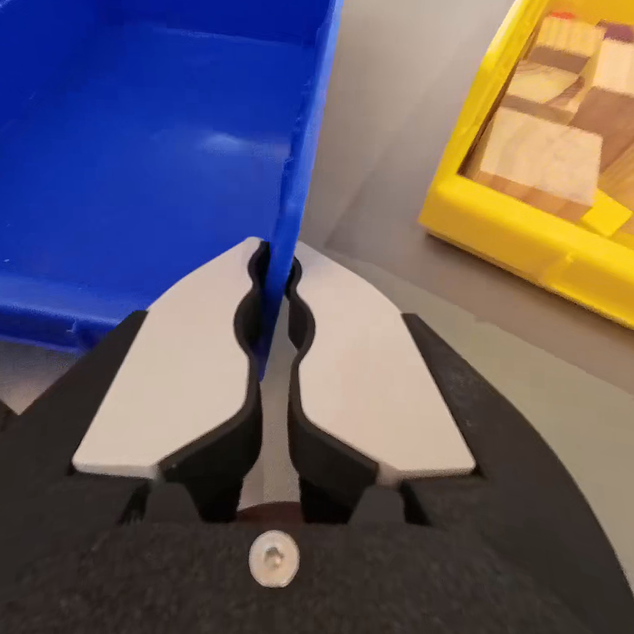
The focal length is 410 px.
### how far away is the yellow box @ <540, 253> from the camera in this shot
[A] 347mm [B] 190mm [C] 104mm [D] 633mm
B

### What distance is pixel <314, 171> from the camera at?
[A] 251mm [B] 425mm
A

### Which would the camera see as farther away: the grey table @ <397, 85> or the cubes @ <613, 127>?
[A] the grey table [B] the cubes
A

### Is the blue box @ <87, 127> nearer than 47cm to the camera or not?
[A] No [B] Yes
B

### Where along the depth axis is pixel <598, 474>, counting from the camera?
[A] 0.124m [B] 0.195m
B

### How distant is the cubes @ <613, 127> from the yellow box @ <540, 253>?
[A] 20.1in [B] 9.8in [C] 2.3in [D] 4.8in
D

